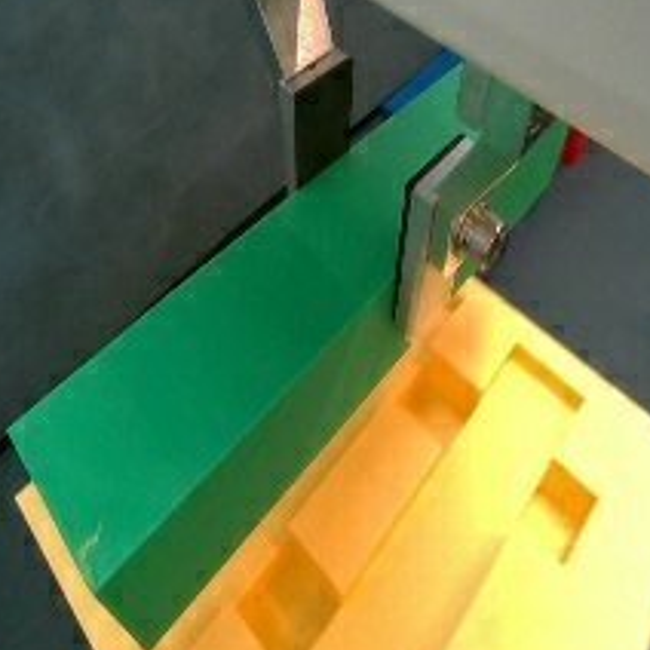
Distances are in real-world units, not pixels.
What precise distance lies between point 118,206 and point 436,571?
0.26 metres

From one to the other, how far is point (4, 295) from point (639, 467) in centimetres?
35.3

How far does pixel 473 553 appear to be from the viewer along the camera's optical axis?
20.9 centimetres

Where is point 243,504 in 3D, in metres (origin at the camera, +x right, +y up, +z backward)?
(-0.020, -0.033, -0.116)

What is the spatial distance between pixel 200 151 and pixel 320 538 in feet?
0.79

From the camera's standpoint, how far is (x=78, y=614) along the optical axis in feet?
0.63

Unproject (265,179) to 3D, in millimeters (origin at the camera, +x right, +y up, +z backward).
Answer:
(-47, 86, -385)

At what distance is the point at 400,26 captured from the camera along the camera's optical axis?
0.46 meters

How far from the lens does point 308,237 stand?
0.441ft

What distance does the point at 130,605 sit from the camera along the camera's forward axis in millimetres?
97

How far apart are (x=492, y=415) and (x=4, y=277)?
0.946ft

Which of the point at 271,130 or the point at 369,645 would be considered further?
the point at 271,130

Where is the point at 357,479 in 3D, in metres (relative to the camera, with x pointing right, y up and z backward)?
(0.015, -0.053, -0.218)

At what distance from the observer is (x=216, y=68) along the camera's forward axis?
364 millimetres

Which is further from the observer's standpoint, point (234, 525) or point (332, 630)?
point (332, 630)

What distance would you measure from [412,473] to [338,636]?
2.45 inches

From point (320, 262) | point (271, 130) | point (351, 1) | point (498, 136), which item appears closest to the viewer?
point (498, 136)

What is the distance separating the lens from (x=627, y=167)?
40.7cm

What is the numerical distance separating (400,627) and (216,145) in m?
0.28

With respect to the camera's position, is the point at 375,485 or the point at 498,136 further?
the point at 375,485

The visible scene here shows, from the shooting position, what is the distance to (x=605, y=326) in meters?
0.32

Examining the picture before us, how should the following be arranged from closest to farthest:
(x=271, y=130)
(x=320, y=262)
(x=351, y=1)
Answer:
(x=320, y=262) → (x=271, y=130) → (x=351, y=1)

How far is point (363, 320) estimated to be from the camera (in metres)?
0.12
